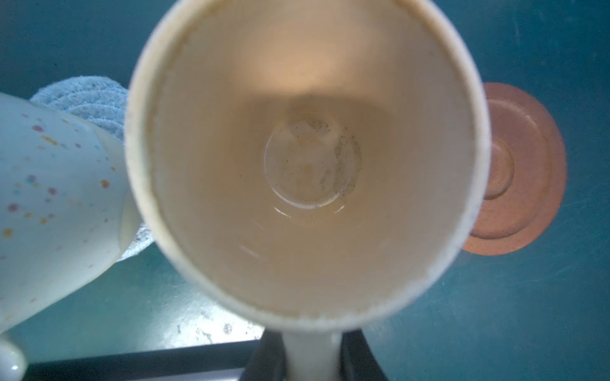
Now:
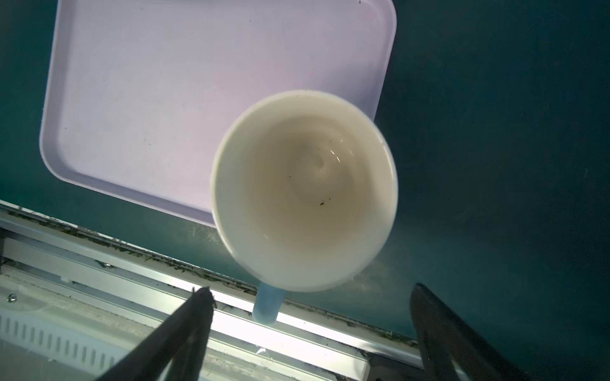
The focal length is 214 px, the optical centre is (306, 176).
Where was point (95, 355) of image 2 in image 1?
out of view
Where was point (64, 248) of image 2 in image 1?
out of view
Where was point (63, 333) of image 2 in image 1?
out of view
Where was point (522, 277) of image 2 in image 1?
out of view
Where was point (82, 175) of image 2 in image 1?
out of view
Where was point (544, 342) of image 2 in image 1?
out of view
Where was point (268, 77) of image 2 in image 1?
out of view
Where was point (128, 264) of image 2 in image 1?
out of view
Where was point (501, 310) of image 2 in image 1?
out of view
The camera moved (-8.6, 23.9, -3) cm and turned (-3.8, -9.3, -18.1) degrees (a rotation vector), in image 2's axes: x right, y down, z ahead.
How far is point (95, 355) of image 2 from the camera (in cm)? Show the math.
Match in image 1: out of view, so can't triangulate
Depth: about 23.2 cm
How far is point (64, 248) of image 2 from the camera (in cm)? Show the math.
Match in image 1: out of view, so can't triangulate
Depth: about 23.1 cm
